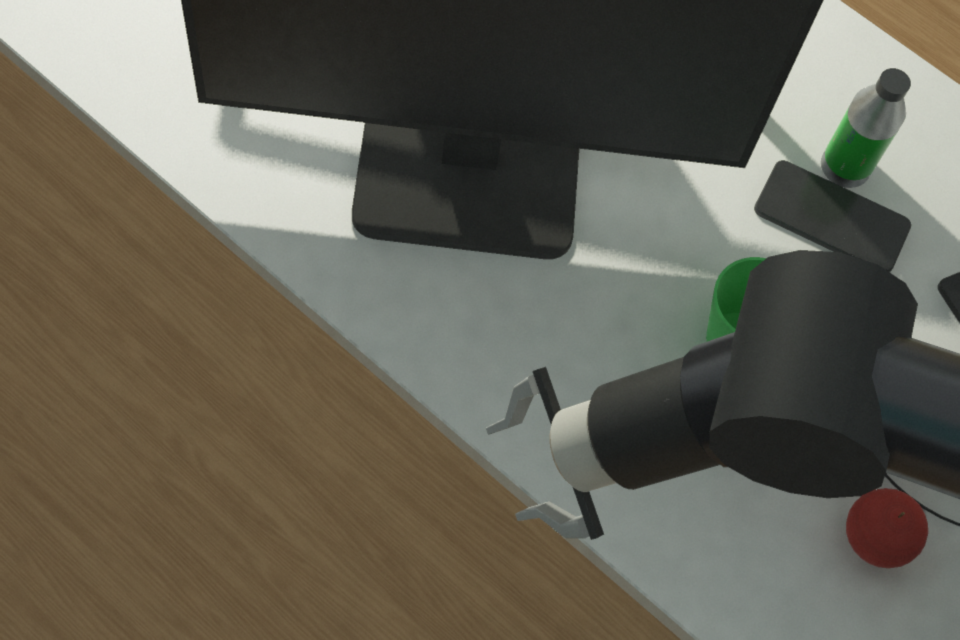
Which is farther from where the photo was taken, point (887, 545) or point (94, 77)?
point (94, 77)

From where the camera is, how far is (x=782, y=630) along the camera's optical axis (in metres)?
1.254

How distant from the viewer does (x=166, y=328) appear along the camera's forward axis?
2145mm

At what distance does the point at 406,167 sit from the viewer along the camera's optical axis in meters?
1.419

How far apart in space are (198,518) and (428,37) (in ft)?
3.341

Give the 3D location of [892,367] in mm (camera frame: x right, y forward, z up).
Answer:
(238, 821, -27)

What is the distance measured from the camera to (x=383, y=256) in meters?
1.384

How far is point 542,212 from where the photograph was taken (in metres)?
1.409

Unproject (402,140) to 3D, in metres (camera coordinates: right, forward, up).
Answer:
(-0.078, 1.432, 0.181)

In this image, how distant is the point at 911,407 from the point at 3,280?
1664mm

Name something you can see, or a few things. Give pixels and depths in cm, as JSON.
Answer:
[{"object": "phone", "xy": [832, 215], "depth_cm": 143.6}]

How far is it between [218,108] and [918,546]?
2.608 feet

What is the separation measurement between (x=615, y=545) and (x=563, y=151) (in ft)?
1.347

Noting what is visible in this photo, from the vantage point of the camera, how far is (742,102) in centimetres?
127.0

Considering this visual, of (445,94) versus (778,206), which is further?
(778,206)

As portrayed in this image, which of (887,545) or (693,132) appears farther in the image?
(693,132)

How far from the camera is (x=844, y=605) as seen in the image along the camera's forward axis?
4.161 feet

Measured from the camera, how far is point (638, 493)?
1299 mm
